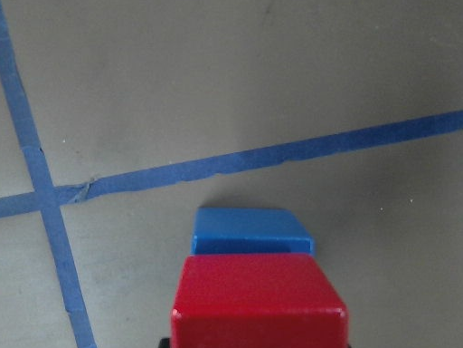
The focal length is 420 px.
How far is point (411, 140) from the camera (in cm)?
20.9
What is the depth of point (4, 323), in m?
0.227
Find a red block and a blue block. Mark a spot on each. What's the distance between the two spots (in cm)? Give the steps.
Red block: pixel (259, 320), depth ~ 12.0 cm
Blue block: pixel (225, 230), depth ~ 17.4 cm
Difference in the image plane ~ 2.4 cm
Depth difference = 17.4 - 12.0 = 5.4 cm
Straight-line distance = sqrt(difference in the image plane**2 + depth difference**2) = sqrt(2.4**2 + 5.4**2) = 5.9 cm
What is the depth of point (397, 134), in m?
0.208
